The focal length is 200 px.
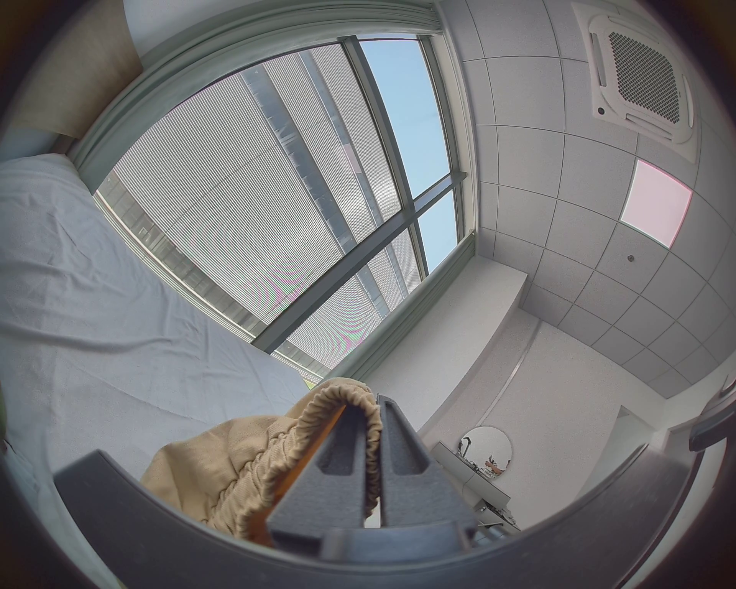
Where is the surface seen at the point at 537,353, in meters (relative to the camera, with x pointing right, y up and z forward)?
(2.323, -0.795, 2.114)

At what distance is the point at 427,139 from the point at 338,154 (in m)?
1.020

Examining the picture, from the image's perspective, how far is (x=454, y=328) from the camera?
2074mm

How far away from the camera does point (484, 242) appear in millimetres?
2334

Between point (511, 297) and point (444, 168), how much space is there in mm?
1664

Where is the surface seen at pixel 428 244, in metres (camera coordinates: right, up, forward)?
(0.679, 0.554, 2.104)

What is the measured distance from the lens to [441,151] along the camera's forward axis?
5.597ft

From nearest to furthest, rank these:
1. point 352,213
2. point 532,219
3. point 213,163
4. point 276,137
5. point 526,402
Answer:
point 213,163 → point 276,137 → point 352,213 → point 532,219 → point 526,402

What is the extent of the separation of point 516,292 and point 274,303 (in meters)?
2.549

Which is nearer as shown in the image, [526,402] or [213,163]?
[213,163]

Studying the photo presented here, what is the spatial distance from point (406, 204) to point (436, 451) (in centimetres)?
242.4

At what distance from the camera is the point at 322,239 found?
4.415 ft

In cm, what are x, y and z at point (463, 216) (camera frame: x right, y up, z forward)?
(123.1, 100.3, 228.4)

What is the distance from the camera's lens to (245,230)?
0.980 meters

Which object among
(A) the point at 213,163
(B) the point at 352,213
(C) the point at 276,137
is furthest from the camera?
(B) the point at 352,213

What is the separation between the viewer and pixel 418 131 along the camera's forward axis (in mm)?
1432

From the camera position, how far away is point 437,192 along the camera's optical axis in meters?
1.758

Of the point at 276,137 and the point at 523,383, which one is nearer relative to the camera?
the point at 276,137

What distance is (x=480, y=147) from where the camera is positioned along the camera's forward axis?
4.897ft

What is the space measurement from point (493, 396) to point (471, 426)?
0.470 meters

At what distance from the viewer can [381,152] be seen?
132.1 cm

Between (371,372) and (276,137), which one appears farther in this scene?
(371,372)

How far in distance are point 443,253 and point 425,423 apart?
1929mm
